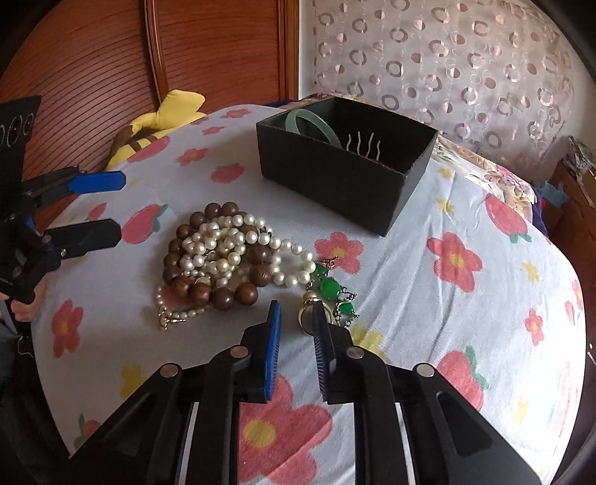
Input: From the camera, how far is pixel (149, 282)? Report lengths in centimeters.
Output: roughly 14.2 cm
Input: Please compute the straight-line distance between pixel (341, 224) and pixel (249, 284). Report lengths in centimeters.
Output: roughly 8.6 cm
Input: Find the distance between pixel (149, 282) and pixel (406, 338). Report lengths in centimeters.
Output: roughly 17.7 cm
Input: Estimate how far from the lens pixel (180, 344) is. Report lengths in centimeters.
Output: roughly 11.7 cm
